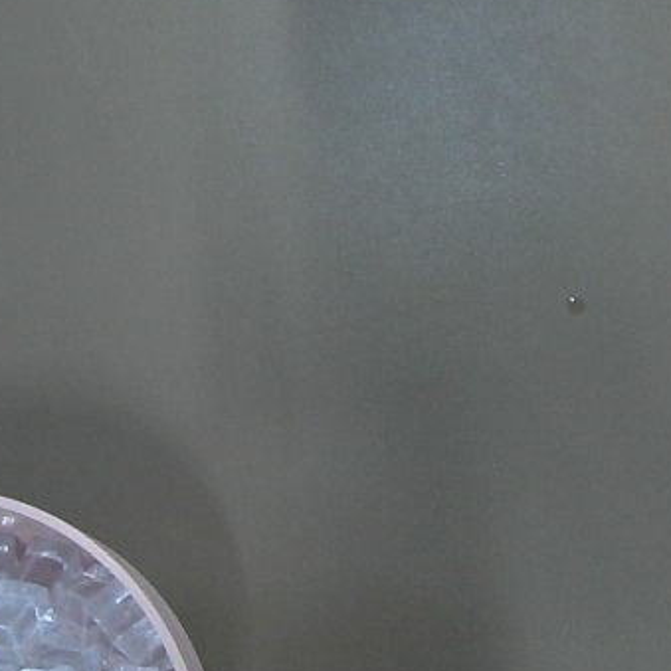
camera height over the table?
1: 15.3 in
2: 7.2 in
1
